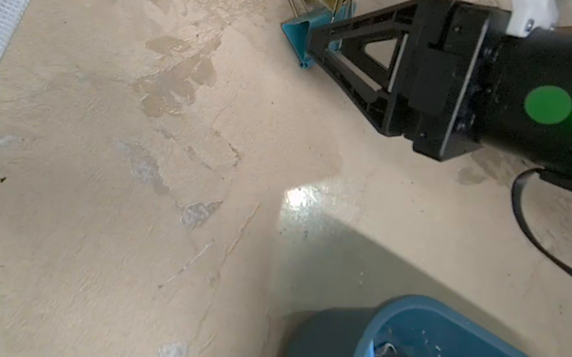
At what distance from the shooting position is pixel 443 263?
357mm

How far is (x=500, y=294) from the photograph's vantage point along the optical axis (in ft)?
1.273

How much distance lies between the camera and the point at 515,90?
219 mm

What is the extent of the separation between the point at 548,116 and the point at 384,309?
10.3cm

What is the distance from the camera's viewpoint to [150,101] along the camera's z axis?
9.25 inches

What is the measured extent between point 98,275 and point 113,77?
9.9cm

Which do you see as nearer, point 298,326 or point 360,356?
point 360,356

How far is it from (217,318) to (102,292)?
0.064 m

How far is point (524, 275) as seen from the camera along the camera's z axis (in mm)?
411

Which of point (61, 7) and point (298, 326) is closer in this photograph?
point (61, 7)

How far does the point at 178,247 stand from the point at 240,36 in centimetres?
13.4

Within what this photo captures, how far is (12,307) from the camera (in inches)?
7.04

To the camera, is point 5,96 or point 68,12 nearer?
point 5,96

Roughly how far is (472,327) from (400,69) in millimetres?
126

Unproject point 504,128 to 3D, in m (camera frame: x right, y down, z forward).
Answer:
(0.093, -0.023, 0.224)

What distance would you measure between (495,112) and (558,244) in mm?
270

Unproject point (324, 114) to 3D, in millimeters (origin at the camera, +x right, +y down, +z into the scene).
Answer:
(23, -43, 313)

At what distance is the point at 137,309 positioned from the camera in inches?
8.43

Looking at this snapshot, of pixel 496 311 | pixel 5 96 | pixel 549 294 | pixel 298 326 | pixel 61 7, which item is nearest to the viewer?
pixel 5 96

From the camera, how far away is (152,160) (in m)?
0.230

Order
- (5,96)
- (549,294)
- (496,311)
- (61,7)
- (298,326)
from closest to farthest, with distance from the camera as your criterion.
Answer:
(5,96) < (61,7) < (298,326) < (496,311) < (549,294)

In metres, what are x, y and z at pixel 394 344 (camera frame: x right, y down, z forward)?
(0.061, 0.094, 0.307)

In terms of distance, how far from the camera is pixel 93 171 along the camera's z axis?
0.688 feet
